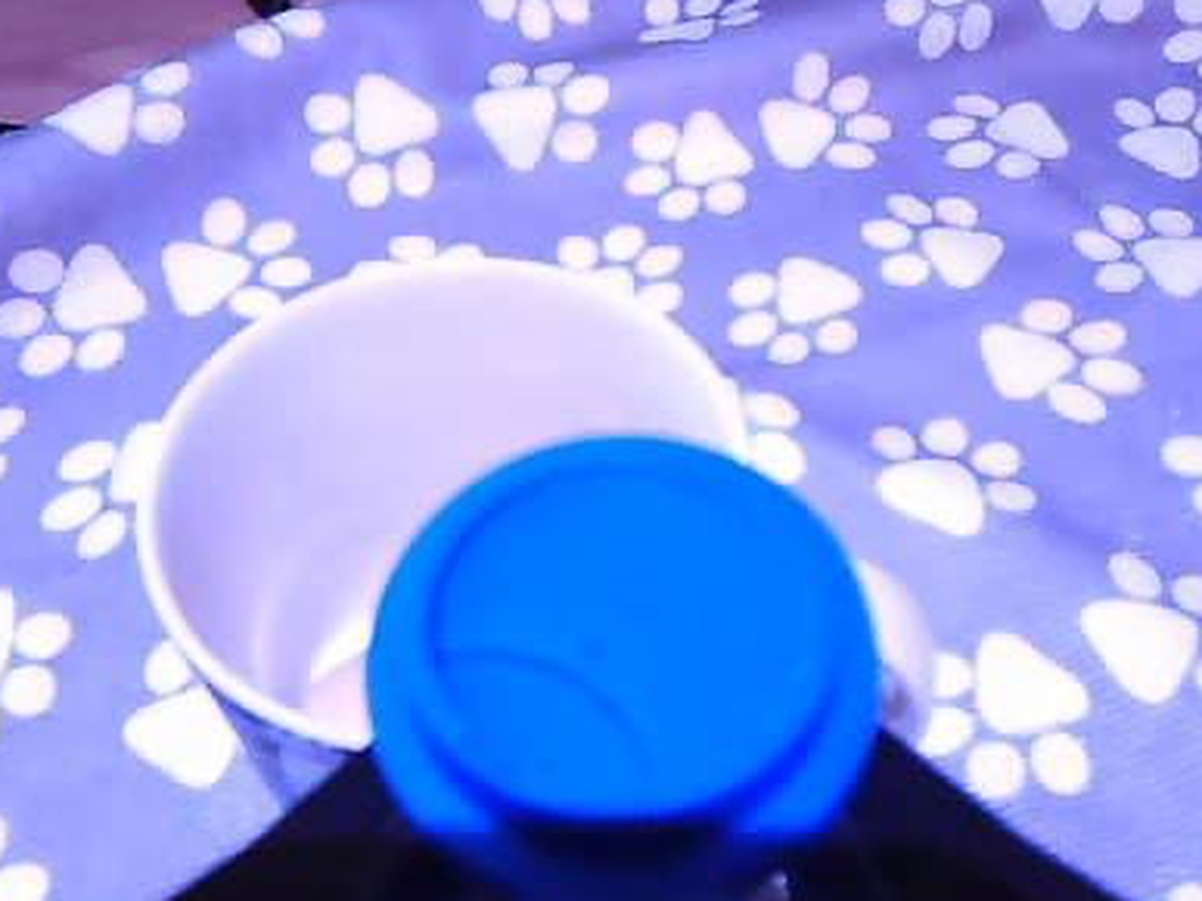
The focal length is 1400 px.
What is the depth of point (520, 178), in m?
0.338
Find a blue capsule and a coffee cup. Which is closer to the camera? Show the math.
Blue capsule: at (622, 681), depth ≈ 9.1 cm
Coffee cup: at (405, 480), depth ≈ 23.2 cm
Depths: 9.1 < 23.2
Closer: blue capsule
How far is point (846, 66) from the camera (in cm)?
35.2
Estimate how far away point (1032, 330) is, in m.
0.305
